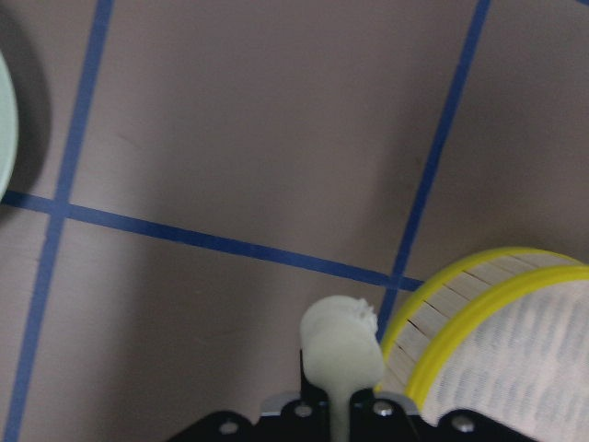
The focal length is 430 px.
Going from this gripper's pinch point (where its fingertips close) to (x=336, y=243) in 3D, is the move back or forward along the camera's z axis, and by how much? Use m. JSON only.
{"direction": "forward", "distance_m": 0.151}

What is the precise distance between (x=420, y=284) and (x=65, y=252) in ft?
0.834

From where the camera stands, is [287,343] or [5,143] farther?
[287,343]

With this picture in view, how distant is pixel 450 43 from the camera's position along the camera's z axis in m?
0.302

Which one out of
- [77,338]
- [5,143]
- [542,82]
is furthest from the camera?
[542,82]

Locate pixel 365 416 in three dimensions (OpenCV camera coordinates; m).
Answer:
(0.018, 0.052, 0.112)

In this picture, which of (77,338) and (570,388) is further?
(570,388)

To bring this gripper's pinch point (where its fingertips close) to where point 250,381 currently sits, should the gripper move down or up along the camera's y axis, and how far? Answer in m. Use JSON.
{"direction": "down", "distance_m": 0.062}

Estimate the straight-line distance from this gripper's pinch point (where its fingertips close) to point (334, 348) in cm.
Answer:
2.4

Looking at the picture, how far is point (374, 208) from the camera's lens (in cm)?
31.2

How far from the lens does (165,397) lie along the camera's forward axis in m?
0.311

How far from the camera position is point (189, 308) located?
0.303 meters

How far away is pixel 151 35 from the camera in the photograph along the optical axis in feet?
0.895

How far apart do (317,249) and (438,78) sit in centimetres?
15.0

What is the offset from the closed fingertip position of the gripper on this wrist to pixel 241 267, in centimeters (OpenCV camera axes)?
(-5.3, -2.5, 14.4)

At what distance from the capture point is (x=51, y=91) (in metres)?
0.269

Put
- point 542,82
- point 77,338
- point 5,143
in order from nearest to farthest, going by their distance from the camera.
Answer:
point 5,143 → point 77,338 → point 542,82

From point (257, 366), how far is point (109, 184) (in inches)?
6.57

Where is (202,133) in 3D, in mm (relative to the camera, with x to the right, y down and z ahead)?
(-65, -58, 286)

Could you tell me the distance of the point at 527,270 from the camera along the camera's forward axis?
28.5 centimetres

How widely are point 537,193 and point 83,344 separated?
354mm

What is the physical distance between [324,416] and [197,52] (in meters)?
0.241

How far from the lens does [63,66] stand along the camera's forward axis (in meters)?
0.268

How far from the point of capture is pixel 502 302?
0.869ft

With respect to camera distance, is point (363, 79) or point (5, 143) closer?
point (5, 143)

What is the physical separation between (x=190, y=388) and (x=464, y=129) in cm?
27.7

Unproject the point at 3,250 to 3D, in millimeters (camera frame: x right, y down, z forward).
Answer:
(-194, 20, 279)
